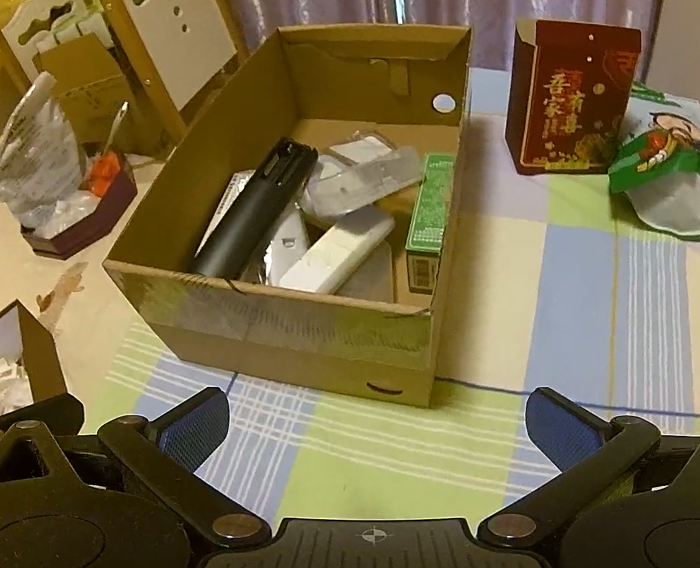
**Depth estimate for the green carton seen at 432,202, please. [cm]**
35.6 cm

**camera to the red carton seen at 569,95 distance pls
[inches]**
14.2 in

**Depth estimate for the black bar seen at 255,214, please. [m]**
0.357 m

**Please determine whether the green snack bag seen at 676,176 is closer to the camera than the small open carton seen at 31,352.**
yes

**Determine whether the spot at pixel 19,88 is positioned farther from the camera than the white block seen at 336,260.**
yes

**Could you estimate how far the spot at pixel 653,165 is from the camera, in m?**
0.351 m

